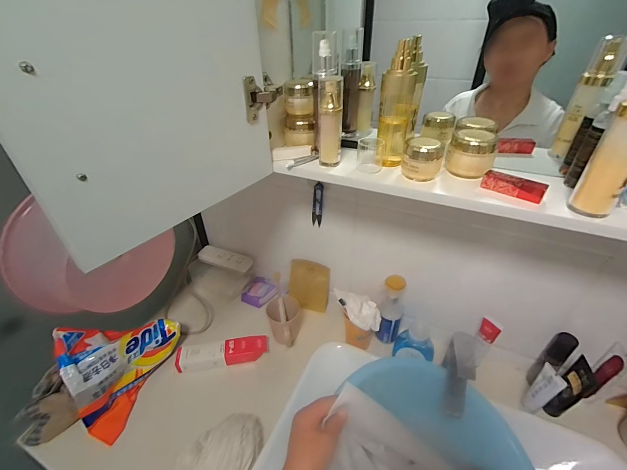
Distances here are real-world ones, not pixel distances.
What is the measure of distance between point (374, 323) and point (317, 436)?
31.9cm

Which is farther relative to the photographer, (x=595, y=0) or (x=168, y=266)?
(x=595, y=0)

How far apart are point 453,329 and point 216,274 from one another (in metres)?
0.651

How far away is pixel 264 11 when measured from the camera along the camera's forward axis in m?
0.453

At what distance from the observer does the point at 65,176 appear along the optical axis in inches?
11.38

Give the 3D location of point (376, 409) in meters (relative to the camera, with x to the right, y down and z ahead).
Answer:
(0.091, 0.252, 0.439)

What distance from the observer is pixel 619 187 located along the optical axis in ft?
1.142

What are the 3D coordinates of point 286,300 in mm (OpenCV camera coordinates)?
(-70, 171, 797)

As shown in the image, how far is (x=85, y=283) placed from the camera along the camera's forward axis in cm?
54.4

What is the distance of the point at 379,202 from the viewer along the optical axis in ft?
2.176

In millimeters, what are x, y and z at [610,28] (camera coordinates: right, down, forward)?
(1643, -1144, 1692)

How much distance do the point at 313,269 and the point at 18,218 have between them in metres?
0.617

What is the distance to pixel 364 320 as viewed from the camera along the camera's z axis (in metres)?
0.674

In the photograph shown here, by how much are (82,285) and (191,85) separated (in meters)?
0.407

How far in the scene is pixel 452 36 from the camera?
5.785 feet

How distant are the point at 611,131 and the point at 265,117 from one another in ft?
1.424

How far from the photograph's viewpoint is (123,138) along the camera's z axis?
13.10 inches

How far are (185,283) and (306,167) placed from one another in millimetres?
579

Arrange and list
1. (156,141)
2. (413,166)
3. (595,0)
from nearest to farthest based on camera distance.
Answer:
1. (156,141)
2. (413,166)
3. (595,0)

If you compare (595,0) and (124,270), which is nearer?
(124,270)

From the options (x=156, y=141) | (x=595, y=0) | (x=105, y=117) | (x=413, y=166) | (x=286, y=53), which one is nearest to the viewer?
(x=105, y=117)

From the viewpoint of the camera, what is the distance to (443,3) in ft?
5.579

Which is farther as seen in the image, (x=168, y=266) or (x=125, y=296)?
(x=168, y=266)
